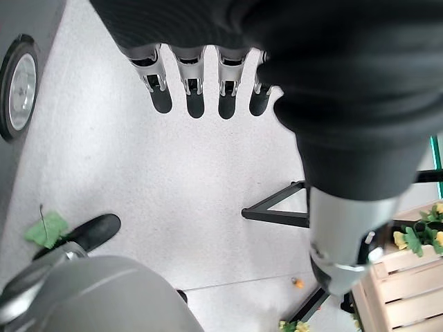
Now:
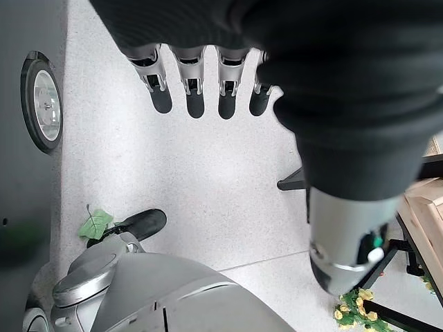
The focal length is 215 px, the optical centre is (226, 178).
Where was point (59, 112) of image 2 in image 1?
[32, 99]
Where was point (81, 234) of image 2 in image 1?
[28, 236]
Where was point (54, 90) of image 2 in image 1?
[33, 76]
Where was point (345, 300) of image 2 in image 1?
[284, 331]
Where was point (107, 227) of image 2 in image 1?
[60, 234]
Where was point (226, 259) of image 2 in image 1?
[180, 280]
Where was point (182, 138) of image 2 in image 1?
[159, 151]
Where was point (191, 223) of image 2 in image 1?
[151, 238]
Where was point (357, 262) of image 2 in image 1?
on the gripper
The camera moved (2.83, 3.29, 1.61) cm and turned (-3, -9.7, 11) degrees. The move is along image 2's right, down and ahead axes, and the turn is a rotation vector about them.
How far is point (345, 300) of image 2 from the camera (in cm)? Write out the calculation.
Same point in image 1: (284, 331)
Lens distortion: small
With the camera's turn undone = (284, 331) rotated by (3, 9.7, -11) degrees = (351, 307)
Shift in y = 307 − 300 = 7 px, too small to triangulate
Estimated depth ≈ 67.7 cm
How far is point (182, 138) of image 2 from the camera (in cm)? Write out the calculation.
Same point in image 1: (159, 151)
Lens distortion: small
With the camera's turn undone = (159, 151) rotated by (3, 9.7, -11) degrees = (192, 150)
Shift in y = 150 − 138 = 12 px
Pixels from centre = 150 − 178 = -28 px
Depth = (focal length × move down − pixels from centre × move ahead) / shift = (215 × 3.29 − (-28) × 1.61) / 12 = (707.35 − (-45.08)) / 12 = 752.43 / 12 = 62.7 cm
